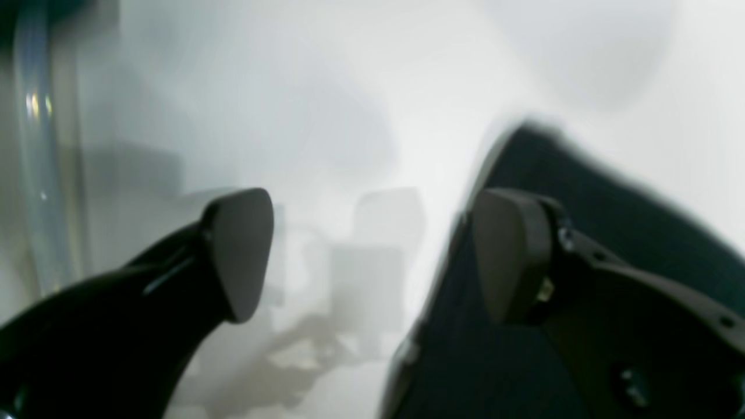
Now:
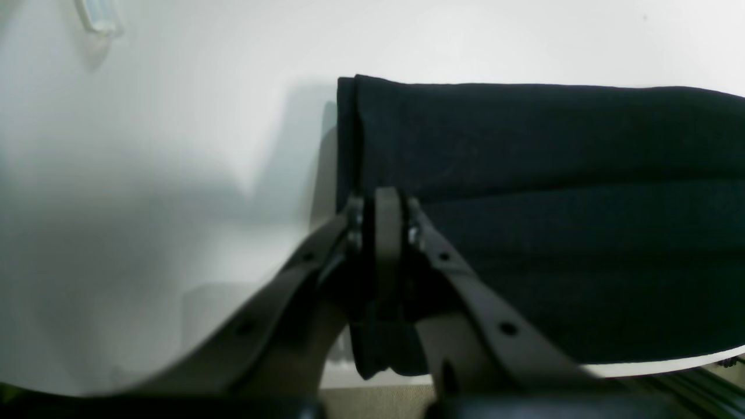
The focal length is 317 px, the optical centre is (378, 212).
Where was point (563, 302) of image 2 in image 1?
out of view
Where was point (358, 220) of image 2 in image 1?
on the gripper
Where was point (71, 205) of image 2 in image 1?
out of view
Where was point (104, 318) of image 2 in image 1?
out of view
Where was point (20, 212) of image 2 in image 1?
out of view
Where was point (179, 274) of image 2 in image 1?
out of view
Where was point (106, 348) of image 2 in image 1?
out of view
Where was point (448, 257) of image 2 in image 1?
on the gripper
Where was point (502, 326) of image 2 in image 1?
on the gripper
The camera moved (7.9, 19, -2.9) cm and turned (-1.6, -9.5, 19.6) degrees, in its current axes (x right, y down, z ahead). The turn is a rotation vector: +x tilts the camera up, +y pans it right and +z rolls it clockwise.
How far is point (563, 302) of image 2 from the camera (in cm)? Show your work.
Same point in image 1: out of view, so can't triangulate
Depth ~ 19.1 cm
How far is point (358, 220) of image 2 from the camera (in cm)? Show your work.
Same point in image 1: it moves with the camera, so can't triangulate
Depth ~ 10.1 cm
